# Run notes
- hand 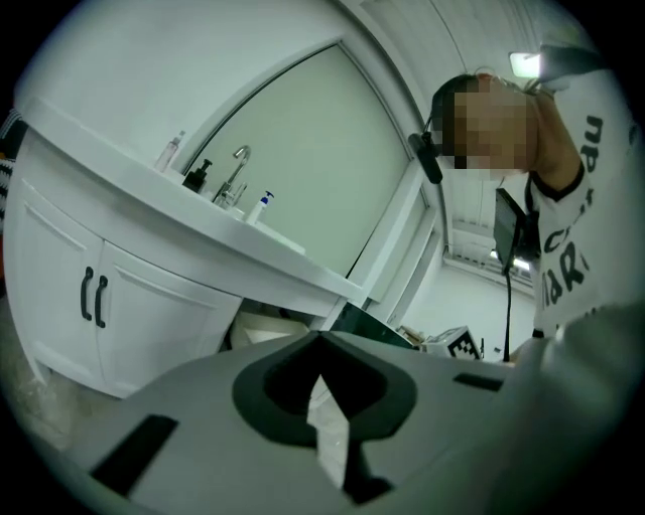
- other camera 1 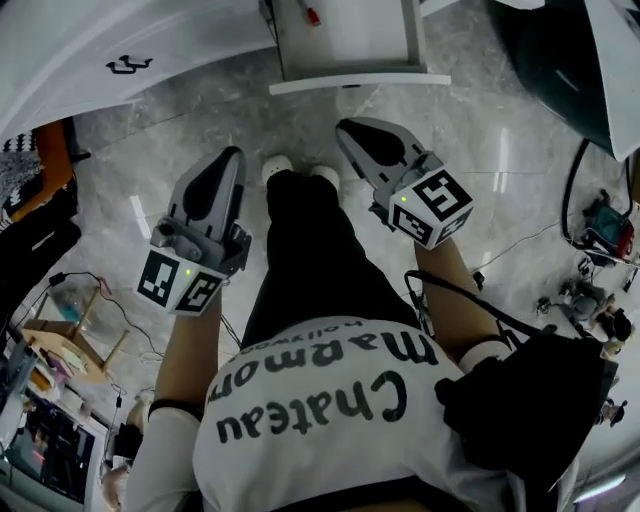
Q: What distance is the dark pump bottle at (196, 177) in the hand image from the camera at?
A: 434 mm
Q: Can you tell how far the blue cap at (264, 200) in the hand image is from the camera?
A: 609 mm
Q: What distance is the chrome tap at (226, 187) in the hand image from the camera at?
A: 519 mm
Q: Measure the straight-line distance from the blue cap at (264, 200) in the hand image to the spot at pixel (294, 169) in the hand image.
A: 443 mm
